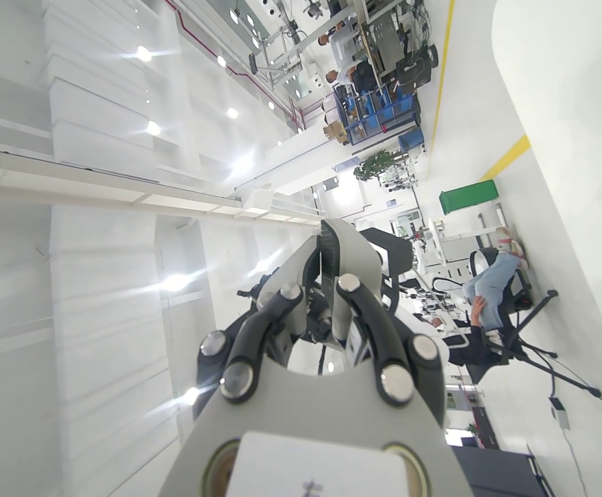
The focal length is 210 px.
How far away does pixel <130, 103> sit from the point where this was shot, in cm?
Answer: 421.0cm
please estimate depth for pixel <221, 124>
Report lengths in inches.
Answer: 225.4in
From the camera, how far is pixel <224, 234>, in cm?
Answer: 547.2cm
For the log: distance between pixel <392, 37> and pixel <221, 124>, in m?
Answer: 4.597m
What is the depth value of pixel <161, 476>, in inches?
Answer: 145.9in
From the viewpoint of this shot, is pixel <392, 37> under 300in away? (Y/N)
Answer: Y
